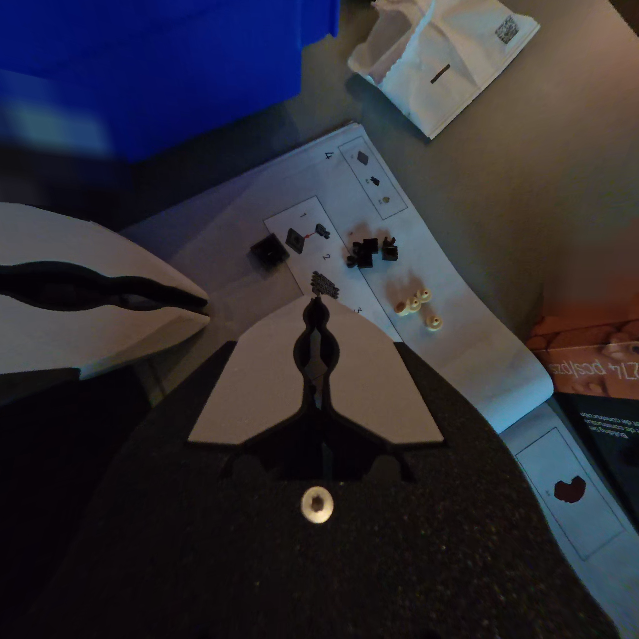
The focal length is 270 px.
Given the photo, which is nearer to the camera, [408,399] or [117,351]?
[408,399]

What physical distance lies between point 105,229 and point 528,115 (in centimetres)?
24.8

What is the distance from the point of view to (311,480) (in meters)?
0.127

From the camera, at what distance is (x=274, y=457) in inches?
2.77

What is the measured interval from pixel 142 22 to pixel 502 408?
0.716ft

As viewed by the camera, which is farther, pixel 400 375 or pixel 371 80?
pixel 371 80

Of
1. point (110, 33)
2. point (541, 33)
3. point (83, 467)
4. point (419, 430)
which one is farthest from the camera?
point (541, 33)

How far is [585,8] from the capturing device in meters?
0.188

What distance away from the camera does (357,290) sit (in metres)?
0.148

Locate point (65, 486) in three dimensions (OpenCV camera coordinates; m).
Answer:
(-0.115, 0.076, 0.122)

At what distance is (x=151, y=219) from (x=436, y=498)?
0.594ft

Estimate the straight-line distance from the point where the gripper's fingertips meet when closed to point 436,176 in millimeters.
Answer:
107

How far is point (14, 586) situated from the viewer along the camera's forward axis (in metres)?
0.112

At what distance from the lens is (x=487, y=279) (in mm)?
152

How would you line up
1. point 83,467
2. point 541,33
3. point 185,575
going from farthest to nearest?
point 541,33 → point 83,467 → point 185,575

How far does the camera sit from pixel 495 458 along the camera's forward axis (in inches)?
2.39

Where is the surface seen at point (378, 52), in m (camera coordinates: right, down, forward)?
(0.037, -0.168, 0.168)

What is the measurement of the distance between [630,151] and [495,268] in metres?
0.123

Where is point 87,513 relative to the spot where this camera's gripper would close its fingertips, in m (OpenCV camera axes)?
(-0.043, 0.048, -0.092)

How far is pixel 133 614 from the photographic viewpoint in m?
0.038

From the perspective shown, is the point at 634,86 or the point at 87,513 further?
the point at 634,86

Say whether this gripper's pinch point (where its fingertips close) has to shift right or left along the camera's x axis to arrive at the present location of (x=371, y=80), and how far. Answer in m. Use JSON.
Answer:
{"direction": "right", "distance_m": 0.033}

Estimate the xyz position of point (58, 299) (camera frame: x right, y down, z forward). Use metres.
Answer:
(-0.103, -0.008, 0.106)

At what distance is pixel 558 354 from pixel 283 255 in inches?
5.63

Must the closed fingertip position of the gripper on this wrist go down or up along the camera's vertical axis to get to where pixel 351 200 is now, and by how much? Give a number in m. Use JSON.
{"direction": "up", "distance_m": 0.060}

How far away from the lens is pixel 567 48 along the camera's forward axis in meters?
0.182

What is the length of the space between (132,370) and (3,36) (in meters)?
0.129
